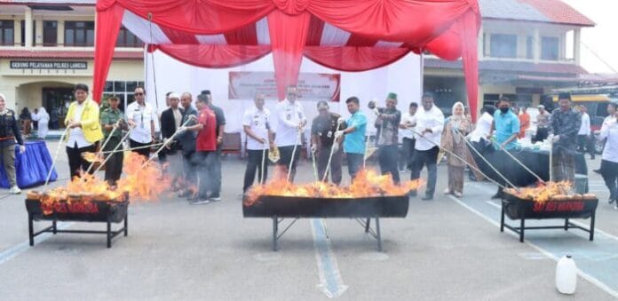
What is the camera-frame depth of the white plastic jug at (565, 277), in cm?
416.0
